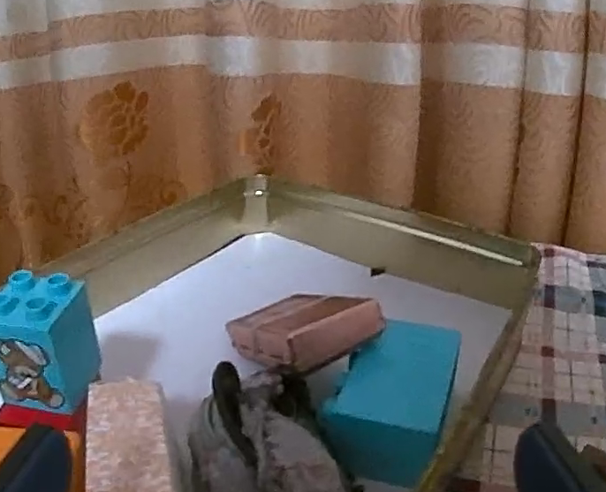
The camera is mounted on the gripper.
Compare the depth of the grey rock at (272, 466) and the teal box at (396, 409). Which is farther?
the teal box
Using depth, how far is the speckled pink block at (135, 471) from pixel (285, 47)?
0.42 m
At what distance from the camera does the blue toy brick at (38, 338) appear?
0.16 m
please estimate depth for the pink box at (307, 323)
0.20 m
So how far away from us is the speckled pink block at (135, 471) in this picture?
0.14 m
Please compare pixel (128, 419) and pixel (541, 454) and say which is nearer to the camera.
pixel (541, 454)
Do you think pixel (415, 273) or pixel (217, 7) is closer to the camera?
pixel (415, 273)
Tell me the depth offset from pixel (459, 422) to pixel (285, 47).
0.32 m
